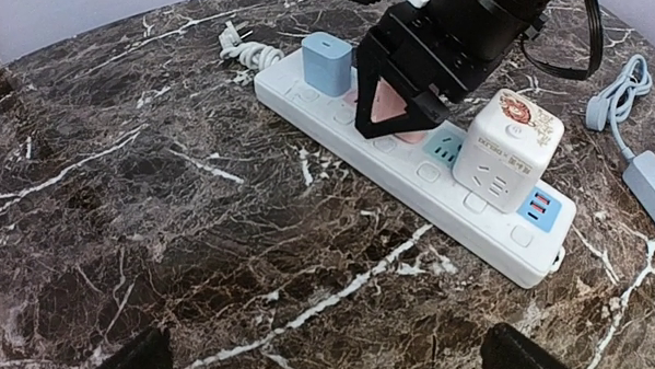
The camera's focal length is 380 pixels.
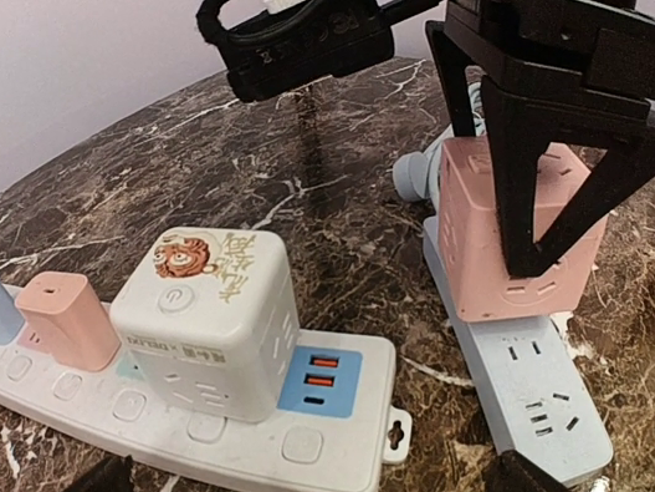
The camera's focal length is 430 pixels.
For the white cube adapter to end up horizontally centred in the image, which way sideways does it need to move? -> right
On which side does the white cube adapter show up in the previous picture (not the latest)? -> right
